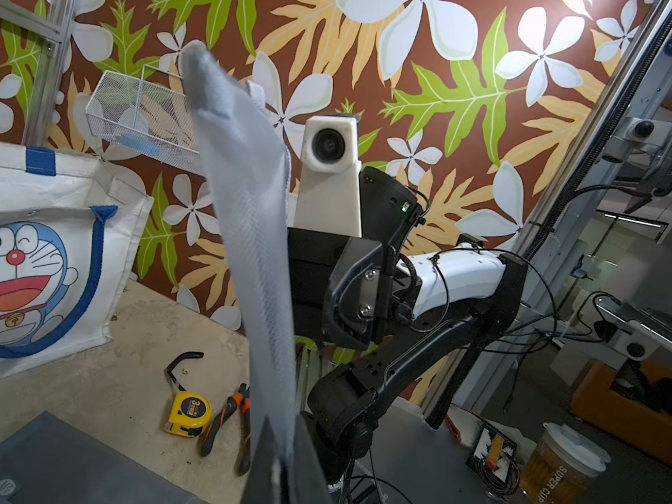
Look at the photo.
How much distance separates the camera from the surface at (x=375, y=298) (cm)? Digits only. 23.2
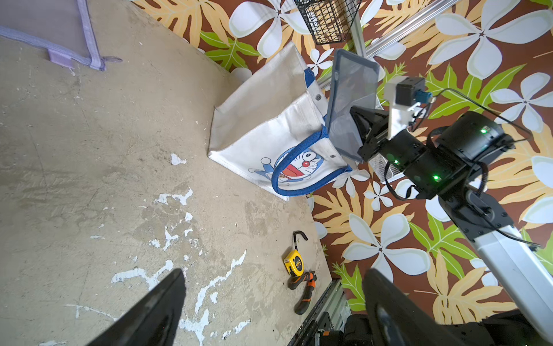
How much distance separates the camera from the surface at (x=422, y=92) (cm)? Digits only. 29.2
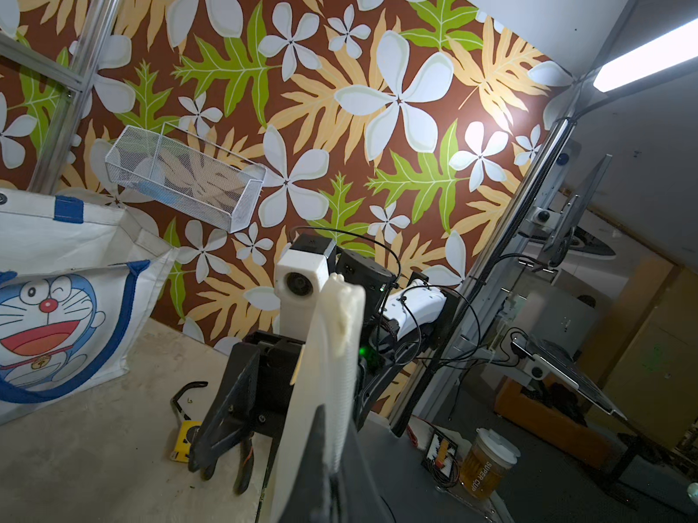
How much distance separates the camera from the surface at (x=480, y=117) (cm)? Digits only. 70.2
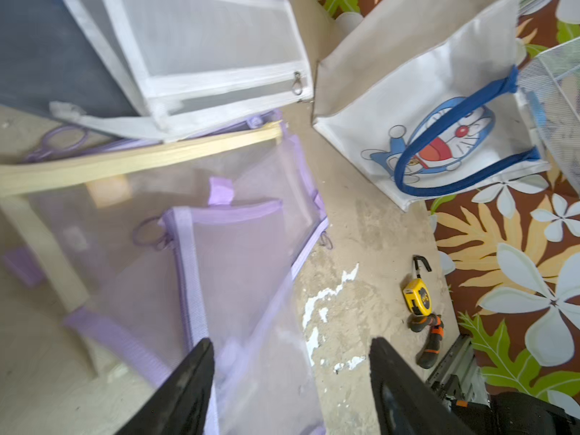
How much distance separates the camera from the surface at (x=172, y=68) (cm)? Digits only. 18.1
